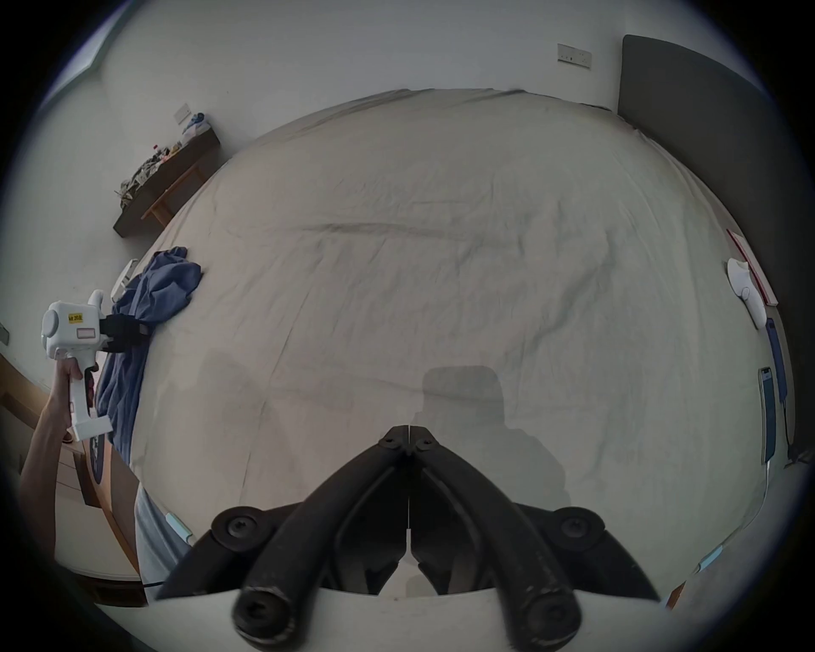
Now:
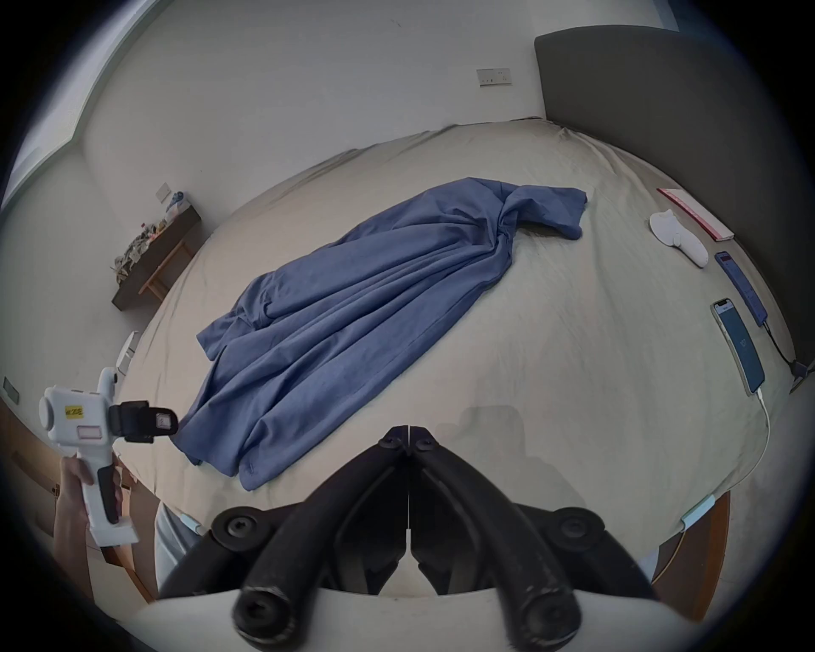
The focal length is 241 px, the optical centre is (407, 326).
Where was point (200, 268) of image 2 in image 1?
[210, 193]
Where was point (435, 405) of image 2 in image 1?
[557, 441]
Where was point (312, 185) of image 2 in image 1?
[356, 117]
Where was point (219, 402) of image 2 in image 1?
moved
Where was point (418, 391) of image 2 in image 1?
[538, 419]
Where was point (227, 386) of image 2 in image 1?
moved
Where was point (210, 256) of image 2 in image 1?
[225, 181]
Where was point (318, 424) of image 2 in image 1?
hidden
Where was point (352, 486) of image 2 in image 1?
on the gripper
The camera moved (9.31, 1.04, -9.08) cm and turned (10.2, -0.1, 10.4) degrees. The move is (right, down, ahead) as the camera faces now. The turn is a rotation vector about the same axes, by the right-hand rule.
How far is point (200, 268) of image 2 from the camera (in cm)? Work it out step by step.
Match in image 1: (210, 193)
Lens distortion: too large to triangulate
Depth by eye ≈ 72.4 cm
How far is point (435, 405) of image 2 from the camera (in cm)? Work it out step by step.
Match in image 1: (557, 441)
Lens distortion: too large to triangulate
Depth by eye ≈ 21.0 cm
